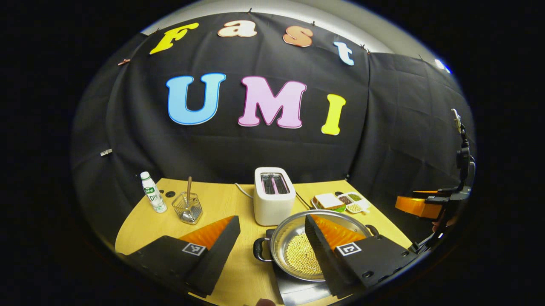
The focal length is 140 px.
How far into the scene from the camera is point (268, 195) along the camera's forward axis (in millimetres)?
385

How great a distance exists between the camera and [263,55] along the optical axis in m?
0.56

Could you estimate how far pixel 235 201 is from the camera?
0.56 m

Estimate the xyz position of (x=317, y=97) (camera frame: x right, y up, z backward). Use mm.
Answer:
(282, 400, -723)

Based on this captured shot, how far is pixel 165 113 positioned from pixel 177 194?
0.50m

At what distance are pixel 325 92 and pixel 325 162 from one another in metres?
0.55

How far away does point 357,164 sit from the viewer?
100.4 cm

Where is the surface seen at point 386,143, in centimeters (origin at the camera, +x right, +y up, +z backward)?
(91.9, 11.0, -79.1)

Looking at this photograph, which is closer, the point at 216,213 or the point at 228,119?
the point at 216,213

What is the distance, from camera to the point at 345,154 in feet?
3.09

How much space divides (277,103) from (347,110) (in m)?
0.51

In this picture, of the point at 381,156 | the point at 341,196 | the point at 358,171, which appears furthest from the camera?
the point at 358,171

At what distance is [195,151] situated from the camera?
2.265ft

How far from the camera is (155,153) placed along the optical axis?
607 mm

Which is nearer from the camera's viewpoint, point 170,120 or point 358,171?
point 170,120

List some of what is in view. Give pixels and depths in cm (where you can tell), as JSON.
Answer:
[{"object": "white two-slot toaster", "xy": [273, 202], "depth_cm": 38.5}, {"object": "small white bottle", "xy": [153, 194]}, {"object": "shallow round stainless-steel pot", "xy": [289, 231], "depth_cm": 30.9}]

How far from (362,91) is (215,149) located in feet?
3.77

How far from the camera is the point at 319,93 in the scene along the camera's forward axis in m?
0.71
